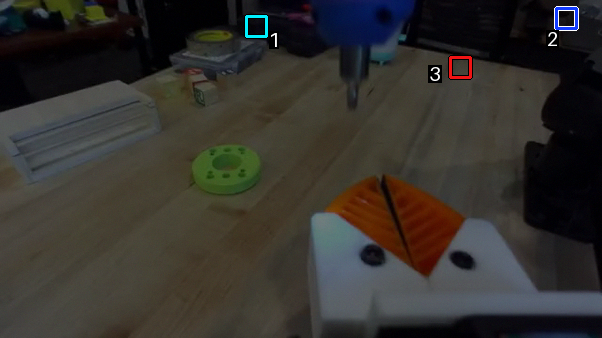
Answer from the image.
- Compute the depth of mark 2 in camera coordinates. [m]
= 1.550
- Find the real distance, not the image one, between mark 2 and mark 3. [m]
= 1.199
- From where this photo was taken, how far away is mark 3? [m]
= 0.811
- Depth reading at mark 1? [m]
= 0.851
